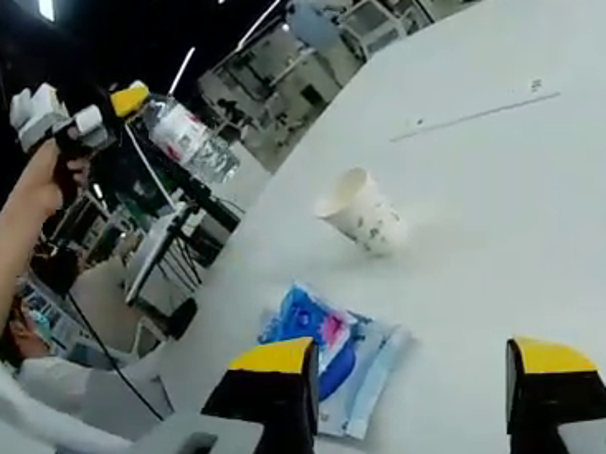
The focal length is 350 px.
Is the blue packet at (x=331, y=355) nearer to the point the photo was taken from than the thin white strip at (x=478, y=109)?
Yes

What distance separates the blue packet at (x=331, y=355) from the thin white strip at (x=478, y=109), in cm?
Estimated: 36.0 centimetres.

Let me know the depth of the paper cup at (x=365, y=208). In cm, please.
Roughly 33.1 centimetres.

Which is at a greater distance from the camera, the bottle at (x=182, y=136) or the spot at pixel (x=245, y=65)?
The spot at pixel (x=245, y=65) sits farther back.

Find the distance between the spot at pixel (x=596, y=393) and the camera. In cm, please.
Looks like 5.2 centimetres.

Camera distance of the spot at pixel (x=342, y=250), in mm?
Roughly 441 millimetres from the viewpoint.

